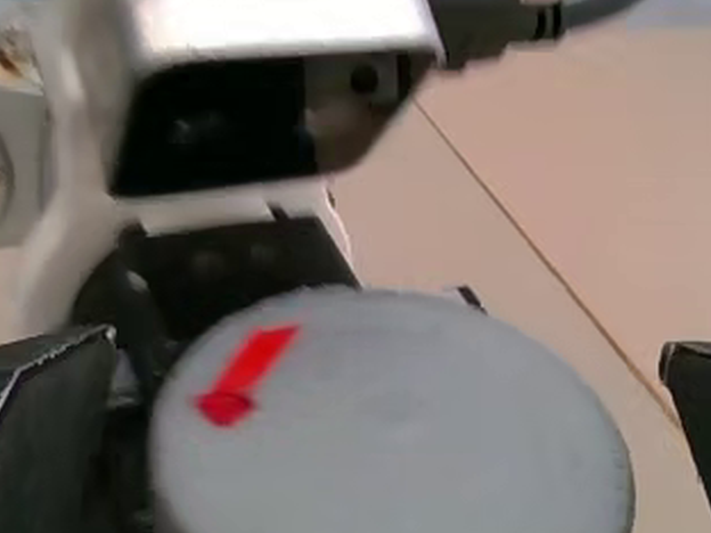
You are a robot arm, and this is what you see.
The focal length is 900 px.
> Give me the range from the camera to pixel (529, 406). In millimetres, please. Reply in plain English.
Maybe 98 mm.
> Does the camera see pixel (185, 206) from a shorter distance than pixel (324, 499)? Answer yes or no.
No
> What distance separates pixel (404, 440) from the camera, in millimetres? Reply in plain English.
93 mm or so.
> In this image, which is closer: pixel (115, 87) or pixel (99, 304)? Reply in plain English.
Looks like pixel (115, 87).
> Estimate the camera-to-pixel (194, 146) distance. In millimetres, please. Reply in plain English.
122 mm.
